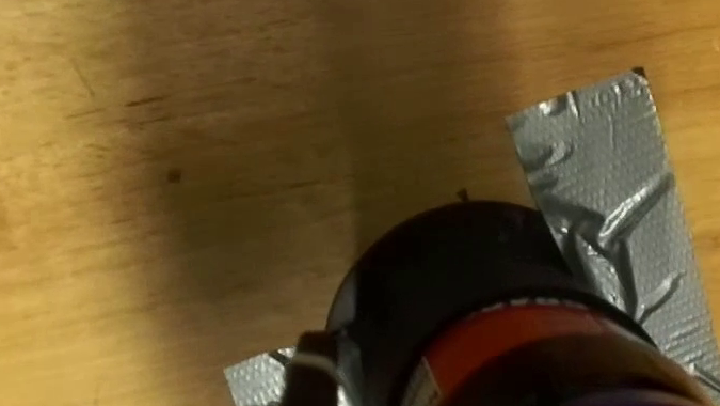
the surface at x=239, y=290 depth (mm): 262
the surface at x=618, y=237 range from camera (mm): 267
depth of the surface at x=337, y=78 (mm): 254
the surface at x=140, y=344 depth estimate (mm): 262
depth reading for the surface at x=112, y=337 (mm): 261
